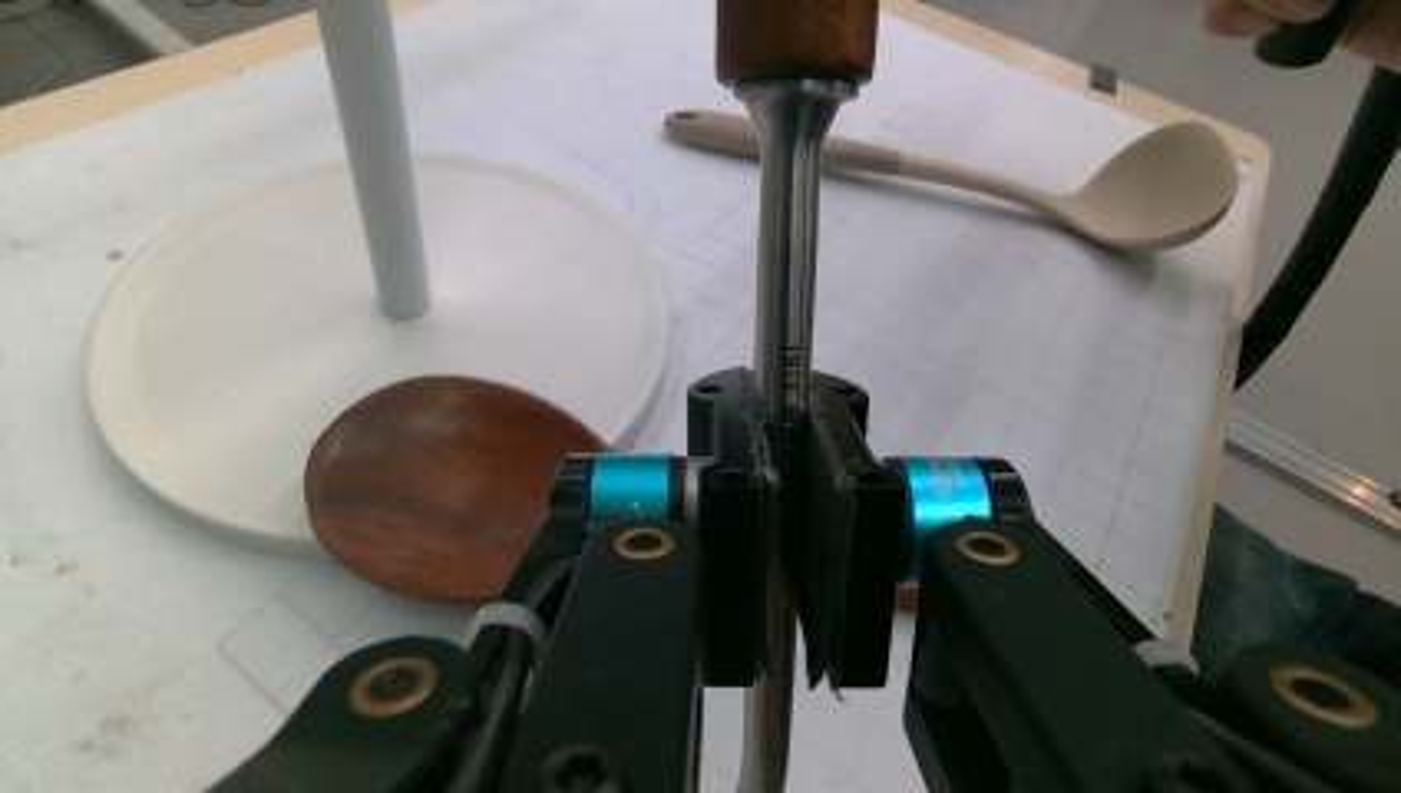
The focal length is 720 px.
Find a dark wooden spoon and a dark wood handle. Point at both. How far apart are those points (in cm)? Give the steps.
Dark wooden spoon: at (434, 460), depth ≈ 22.6 cm
Dark wood handle: at (784, 41), depth ≈ 8.6 cm
Gap across the image ≈ 11.4 cm
Depth gap = 22.6 - 8.6 = 14.0 cm
Straight-line distance = √(gap across the image² + depth gap²) = √(11.4² + 14.0²) = 18.1 cm
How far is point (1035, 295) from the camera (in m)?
0.361
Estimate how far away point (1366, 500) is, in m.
1.197
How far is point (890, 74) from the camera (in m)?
0.495
